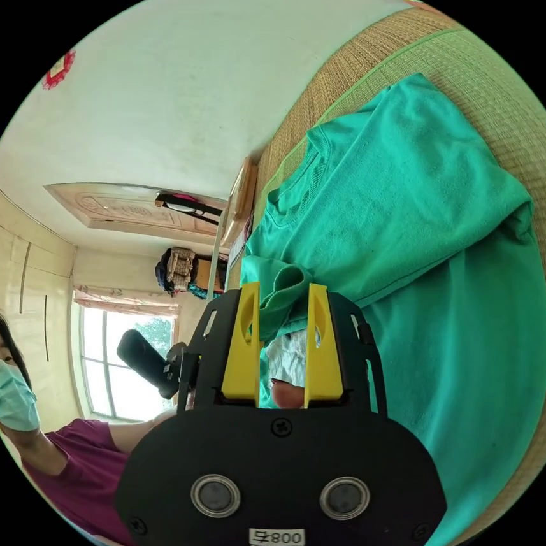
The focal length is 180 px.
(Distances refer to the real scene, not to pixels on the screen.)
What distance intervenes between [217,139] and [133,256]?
9.665 feet

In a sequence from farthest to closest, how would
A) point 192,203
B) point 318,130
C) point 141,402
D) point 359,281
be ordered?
point 141,402
point 192,203
point 318,130
point 359,281

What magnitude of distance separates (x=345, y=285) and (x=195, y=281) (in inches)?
91.94

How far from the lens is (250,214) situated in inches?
25.96

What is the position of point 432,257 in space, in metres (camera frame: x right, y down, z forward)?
(0.113, -0.014, 0.097)

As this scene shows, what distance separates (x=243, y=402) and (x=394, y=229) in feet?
0.553

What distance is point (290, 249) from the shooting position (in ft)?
1.020

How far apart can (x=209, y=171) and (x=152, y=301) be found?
2572 mm

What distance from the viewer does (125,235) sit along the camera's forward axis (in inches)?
68.18

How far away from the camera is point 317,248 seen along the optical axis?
0.242 metres

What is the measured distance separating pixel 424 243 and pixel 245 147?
2.647 feet

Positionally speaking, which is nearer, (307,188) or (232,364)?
(232,364)

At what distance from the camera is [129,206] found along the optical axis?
1.215 metres

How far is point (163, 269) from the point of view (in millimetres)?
1939

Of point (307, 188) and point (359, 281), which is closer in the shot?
point (359, 281)

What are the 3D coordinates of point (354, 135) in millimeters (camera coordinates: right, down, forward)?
(111, -196, 194)

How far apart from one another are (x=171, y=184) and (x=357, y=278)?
1191 millimetres

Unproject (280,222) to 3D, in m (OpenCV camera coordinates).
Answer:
(0.015, -0.111, 0.382)

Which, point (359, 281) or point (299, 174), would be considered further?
point (299, 174)

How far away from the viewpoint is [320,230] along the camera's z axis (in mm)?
242

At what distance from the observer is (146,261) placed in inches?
105.55

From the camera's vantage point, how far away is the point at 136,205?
1225 mm

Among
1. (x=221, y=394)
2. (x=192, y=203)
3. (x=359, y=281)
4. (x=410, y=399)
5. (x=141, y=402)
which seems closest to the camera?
(x=221, y=394)
